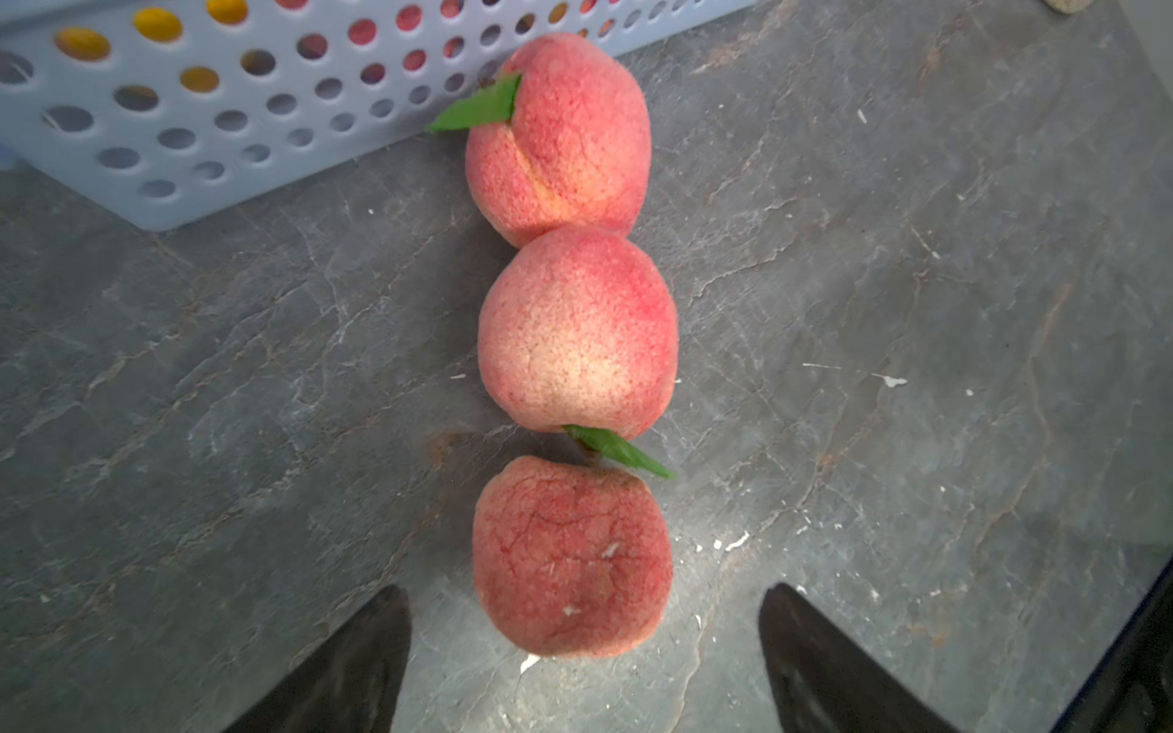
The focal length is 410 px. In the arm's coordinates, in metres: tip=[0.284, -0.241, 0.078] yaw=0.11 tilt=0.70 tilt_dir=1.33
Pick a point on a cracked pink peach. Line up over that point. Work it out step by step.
Cracked pink peach: at (572, 548)
Where the gripper would land: (561, 574)
Error right in the image ≈ 0.004 m
Error up in the image ≈ 0.007 m
Image right, in the arm's axes = (cos(yaw), sin(yaw)) = (cos(0.11), sin(0.11)) = (0.994, 0.110)
Image up, in the arm's axes = (-sin(yaw), cos(yaw)) = (-0.110, 0.994)
Move = error right × image right + error up × image up = 0.004 × (0.994, 0.110) + 0.007 × (-0.110, 0.994) = (0.003, 0.007) m
Goal = tip + move = (0.284, -0.241) + (0.003, 0.007) = (0.287, -0.234) m
Distance to move = √(0.003² + 0.007²) = 0.008 m
Lined up before moving (within 0.02 m)? 0.008 < 0.02, so yes
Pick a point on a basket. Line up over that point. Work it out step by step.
Basket: at (177, 105)
Where the gripper would land: (561, 574)
Error right in the image ≈ -0.105 m
Error up in the image ≈ 0.118 m
Image right, in the arm's axes = (cos(yaw), sin(yaw)) = (cos(0.11), sin(0.11)) = (0.994, 0.110)
Image up, in the arm's axes = (-sin(yaw), cos(yaw)) = (-0.110, 0.994)
Move = error right × image right + error up × image up = -0.105 × (0.994, 0.110) + 0.118 × (-0.110, 0.994) = (-0.117, 0.106) m
Goal = tip + move = (0.284, -0.241) + (-0.117, 0.106) = (0.167, -0.135) m
Distance to move = √((-0.117)² + 0.106²) = 0.158 m
Lined up before moving (within 0.02 m)? 0.158 ≥ 0.02, so no
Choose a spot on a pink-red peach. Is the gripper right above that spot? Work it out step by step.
Pink-red peach: at (576, 337)
Where the gripper would land: (561, 574)
Error right in the image ≈ -0.001 m
Error up in the image ≈ 0.060 m
Image right, in the arm's axes = (cos(yaw), sin(yaw)) = (cos(0.11), sin(0.11)) = (0.994, 0.110)
Image up, in the arm's axes = (-sin(yaw), cos(yaw)) = (-0.110, 0.994)
Move = error right × image right + error up × image up = -0.001 × (0.994, 0.110) + 0.060 × (-0.110, 0.994) = (-0.008, 0.060) m
Goal = tip + move = (0.284, -0.241) + (-0.008, 0.060) = (0.276, -0.181) m
Distance to move = √((-0.008)² + 0.060²) = 0.061 m
Lined up (within 0.02 m)? 0.061 ≥ 0.02, so no
